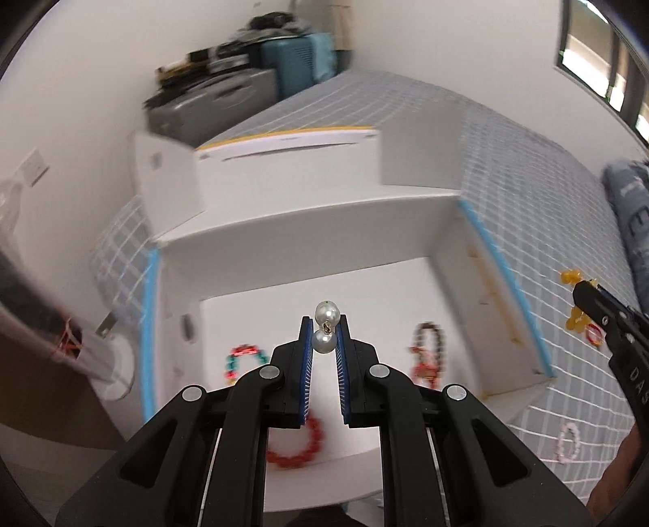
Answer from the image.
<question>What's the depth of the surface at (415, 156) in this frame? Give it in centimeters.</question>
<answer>33.3 cm.</answer>
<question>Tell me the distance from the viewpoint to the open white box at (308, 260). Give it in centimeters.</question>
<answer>28.9 cm.</answer>
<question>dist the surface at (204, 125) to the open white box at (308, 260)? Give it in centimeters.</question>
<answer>62.9 cm.</answer>
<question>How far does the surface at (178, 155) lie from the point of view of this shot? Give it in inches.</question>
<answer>11.3 in.</answer>
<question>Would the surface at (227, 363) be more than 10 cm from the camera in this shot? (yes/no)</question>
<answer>Yes.</answer>
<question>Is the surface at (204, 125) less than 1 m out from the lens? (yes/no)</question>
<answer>Yes.</answer>
